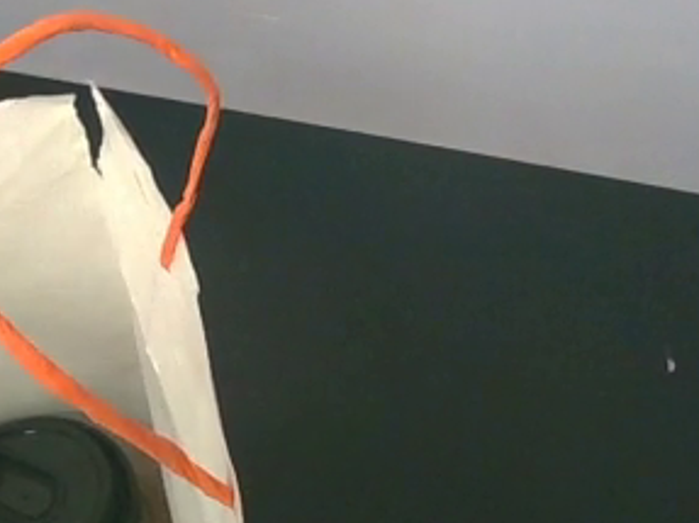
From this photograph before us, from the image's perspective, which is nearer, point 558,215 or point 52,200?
point 52,200

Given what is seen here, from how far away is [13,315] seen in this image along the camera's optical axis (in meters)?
0.345

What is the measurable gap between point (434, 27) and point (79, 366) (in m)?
0.341

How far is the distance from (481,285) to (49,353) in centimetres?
29.9

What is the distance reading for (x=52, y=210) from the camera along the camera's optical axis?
31.7 cm

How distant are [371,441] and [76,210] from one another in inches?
9.83

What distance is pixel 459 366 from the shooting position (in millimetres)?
553

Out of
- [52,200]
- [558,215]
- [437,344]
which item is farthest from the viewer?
[558,215]

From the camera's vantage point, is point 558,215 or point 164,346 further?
point 558,215

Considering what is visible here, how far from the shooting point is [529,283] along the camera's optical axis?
0.596 m

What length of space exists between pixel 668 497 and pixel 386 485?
0.456ft

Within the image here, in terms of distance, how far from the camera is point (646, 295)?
1.944 feet

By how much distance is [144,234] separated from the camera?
274 millimetres

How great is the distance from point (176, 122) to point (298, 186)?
0.111m

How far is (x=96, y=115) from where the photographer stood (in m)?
0.694

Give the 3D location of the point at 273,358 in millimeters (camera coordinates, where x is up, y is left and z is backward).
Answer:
(-56, 44, -552)

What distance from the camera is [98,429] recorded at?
0.419 meters

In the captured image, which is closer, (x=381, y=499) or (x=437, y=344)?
(x=381, y=499)

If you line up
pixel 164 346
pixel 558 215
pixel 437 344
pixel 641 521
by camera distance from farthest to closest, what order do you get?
pixel 558 215
pixel 437 344
pixel 641 521
pixel 164 346

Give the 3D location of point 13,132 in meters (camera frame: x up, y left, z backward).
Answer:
(0.041, 0.106, -0.290)

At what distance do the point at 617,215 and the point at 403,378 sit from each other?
18.8cm

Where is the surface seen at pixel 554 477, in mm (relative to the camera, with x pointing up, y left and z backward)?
(-111, -103, -507)

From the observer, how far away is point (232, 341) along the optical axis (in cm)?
55.8
